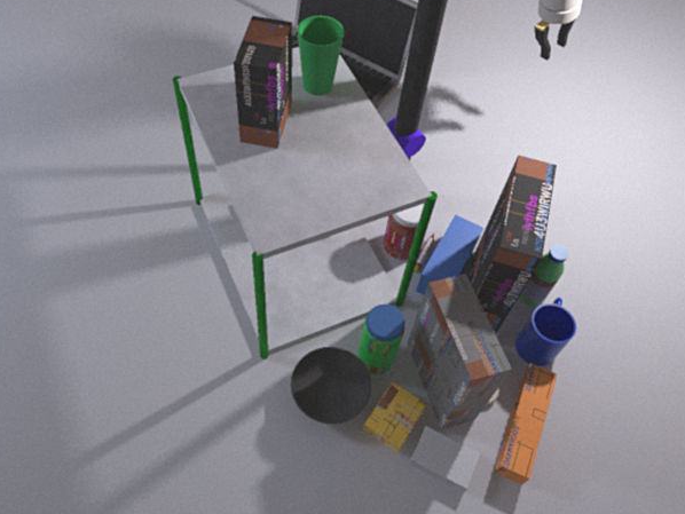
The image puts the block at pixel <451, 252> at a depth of 1197 mm.
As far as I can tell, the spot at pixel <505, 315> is 1090 mm from the camera.
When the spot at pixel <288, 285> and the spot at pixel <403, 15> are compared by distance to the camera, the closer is the spot at pixel <288, 285>.
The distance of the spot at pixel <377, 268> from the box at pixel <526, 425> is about 369 mm.
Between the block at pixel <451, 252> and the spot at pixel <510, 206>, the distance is 229 mm.
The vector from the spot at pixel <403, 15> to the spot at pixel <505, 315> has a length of 693 mm.
